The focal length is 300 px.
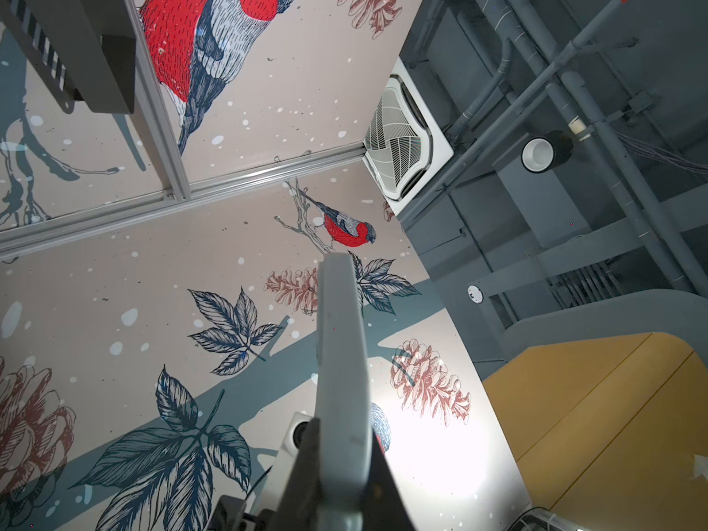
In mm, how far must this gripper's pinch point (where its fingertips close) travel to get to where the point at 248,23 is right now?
577

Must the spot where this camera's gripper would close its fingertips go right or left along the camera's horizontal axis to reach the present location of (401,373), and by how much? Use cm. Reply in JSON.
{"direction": "right", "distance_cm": 12.0}

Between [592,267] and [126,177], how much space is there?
222.5 cm

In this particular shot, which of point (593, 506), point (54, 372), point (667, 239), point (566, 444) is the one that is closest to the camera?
point (54, 372)

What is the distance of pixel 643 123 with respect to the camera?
1876 millimetres

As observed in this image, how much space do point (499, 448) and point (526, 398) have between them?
71.3 centimetres

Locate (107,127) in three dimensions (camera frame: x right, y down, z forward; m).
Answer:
(-0.431, -0.227, 0.493)

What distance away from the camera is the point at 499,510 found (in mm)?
755

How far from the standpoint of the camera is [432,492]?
70.6 centimetres

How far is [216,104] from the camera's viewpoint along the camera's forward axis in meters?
0.561

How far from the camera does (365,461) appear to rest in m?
0.071

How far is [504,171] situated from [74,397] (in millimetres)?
2364

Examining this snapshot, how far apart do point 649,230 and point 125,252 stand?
81.28 inches

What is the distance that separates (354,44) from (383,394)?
0.722 metres

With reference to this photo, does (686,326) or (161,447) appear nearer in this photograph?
(161,447)

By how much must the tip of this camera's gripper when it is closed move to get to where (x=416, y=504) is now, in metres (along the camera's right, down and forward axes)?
(0.143, 0.452, 0.591)

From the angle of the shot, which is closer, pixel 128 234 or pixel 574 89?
pixel 128 234

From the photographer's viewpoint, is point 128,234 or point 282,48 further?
point 128,234

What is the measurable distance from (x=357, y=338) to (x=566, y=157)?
1842 mm

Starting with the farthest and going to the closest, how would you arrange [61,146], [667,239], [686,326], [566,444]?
[667,239] > [686,326] > [566,444] > [61,146]

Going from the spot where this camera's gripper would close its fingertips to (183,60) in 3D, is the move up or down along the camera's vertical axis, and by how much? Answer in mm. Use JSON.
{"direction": "up", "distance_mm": 360}

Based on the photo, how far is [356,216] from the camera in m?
0.856

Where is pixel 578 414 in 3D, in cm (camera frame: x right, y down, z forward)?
(78.5, 48.9, 110.6)

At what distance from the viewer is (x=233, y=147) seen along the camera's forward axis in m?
0.681

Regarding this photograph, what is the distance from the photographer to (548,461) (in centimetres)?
98.1

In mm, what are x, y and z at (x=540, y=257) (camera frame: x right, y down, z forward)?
(1193, -50, 1997)

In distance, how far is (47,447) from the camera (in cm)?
51.3
